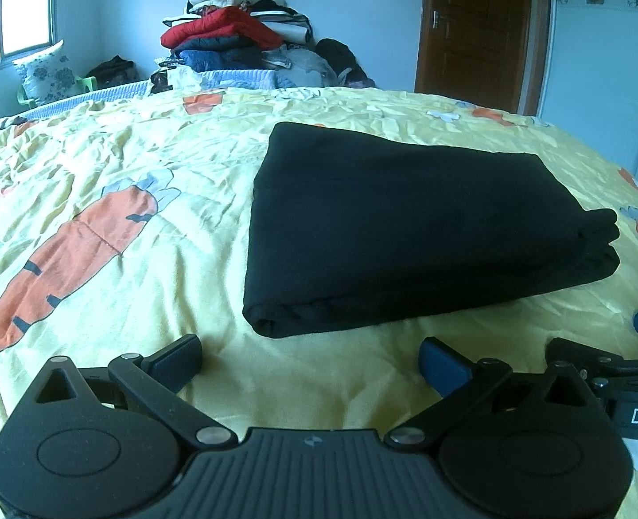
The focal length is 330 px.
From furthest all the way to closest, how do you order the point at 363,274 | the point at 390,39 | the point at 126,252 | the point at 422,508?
the point at 390,39, the point at 126,252, the point at 363,274, the point at 422,508

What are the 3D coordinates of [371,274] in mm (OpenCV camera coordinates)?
(25, 7, 154)

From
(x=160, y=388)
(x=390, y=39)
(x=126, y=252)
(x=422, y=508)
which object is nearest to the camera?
(x=422, y=508)

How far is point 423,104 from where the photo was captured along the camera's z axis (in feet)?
1.889

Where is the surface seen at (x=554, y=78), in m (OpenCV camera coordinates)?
(1.051, -0.805, 1.029)

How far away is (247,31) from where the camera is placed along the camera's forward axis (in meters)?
1.505

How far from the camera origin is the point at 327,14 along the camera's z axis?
1931 mm

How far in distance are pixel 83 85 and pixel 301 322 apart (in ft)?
8.223

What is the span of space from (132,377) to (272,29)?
7.125 ft

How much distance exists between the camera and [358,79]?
204.9 cm

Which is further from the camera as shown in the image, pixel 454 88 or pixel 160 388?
pixel 454 88

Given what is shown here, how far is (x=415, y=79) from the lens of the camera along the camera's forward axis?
7.210 ft

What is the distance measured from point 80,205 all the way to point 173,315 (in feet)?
0.628

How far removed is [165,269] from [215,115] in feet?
1.226

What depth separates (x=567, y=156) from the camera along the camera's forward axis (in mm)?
414

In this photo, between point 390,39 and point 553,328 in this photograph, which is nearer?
point 553,328

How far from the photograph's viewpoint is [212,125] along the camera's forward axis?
428 millimetres

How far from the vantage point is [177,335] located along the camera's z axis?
150 millimetres

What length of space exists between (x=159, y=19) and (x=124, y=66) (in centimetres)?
49.0

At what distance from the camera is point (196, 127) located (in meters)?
0.419

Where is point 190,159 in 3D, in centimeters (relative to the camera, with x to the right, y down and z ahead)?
(-13.6, -10.7, 32.3)

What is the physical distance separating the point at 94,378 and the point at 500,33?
9.417 feet
